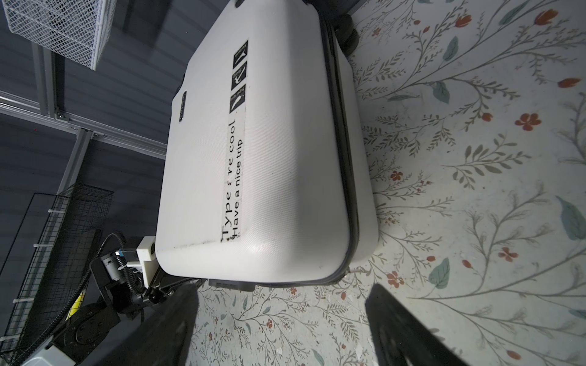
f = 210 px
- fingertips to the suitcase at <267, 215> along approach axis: 6.5 centimetres
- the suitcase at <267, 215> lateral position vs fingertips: 1.0 centimetres left
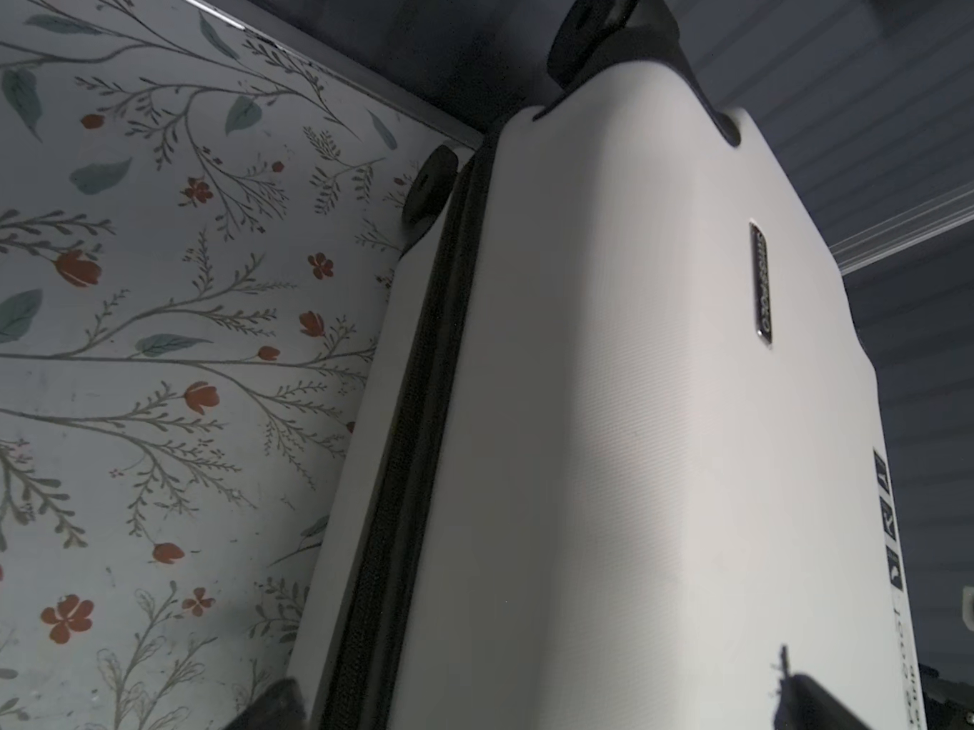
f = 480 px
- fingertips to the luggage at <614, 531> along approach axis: 4.2 centimetres
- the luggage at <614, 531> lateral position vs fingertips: 2.1 centimetres right
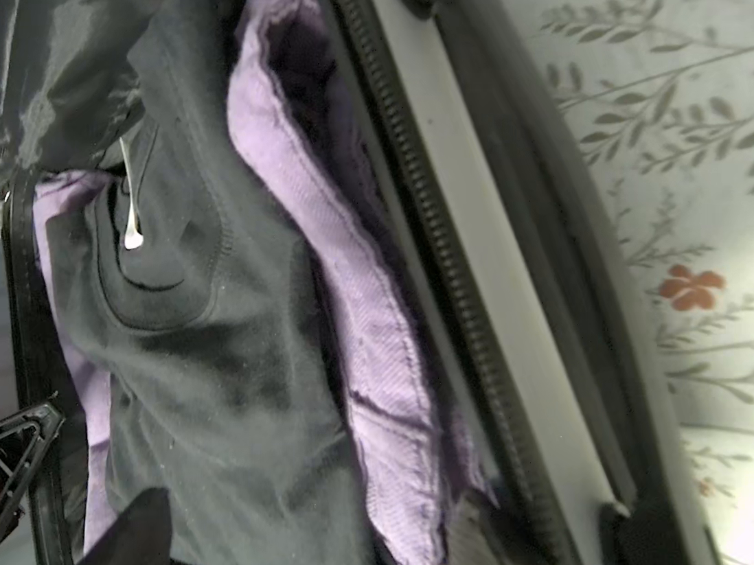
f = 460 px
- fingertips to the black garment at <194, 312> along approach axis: 10.5 centimetres
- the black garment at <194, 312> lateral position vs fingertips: 4.9 centimetres left
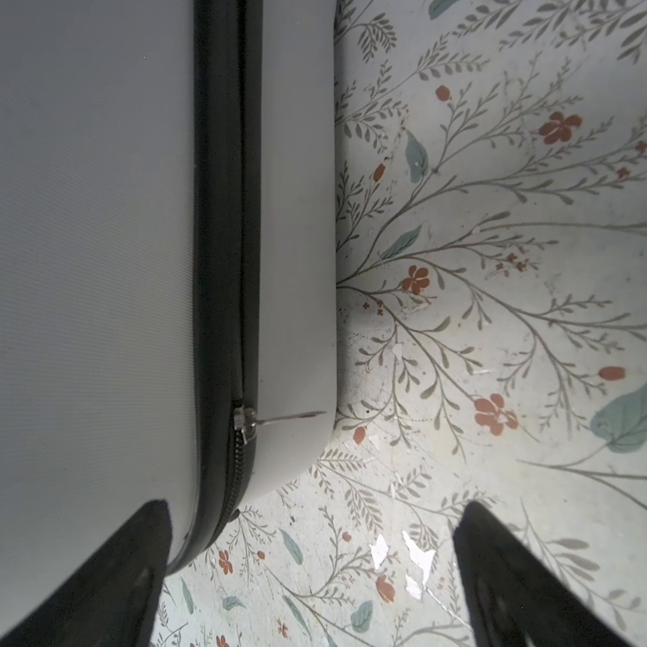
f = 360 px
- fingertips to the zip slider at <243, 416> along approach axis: 5.9 centimetres
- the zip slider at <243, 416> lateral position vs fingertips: 2.8 centimetres left
